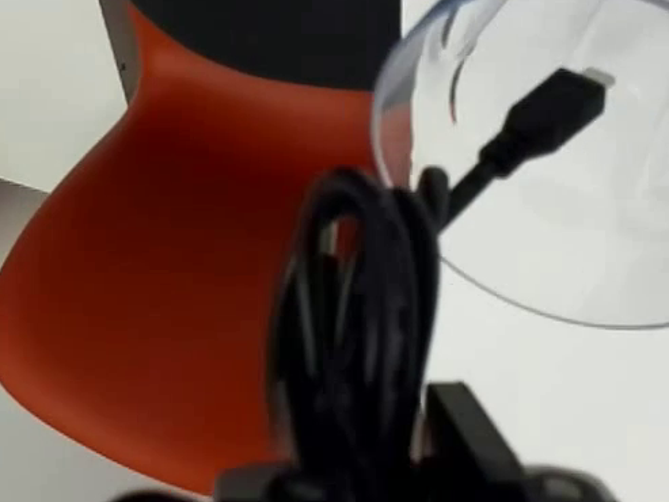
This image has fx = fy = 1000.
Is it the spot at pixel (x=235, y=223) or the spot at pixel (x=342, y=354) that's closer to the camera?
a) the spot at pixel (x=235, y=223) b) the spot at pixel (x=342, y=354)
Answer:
b
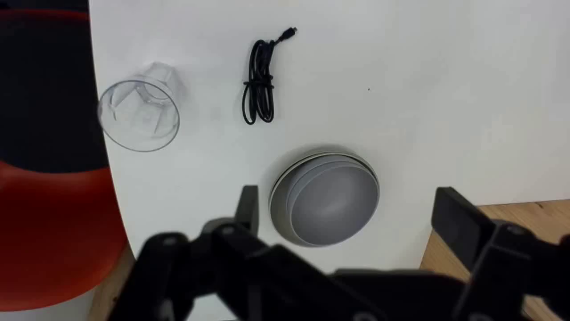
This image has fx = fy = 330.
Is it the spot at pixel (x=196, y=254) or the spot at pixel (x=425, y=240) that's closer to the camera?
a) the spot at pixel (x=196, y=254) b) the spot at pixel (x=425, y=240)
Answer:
a
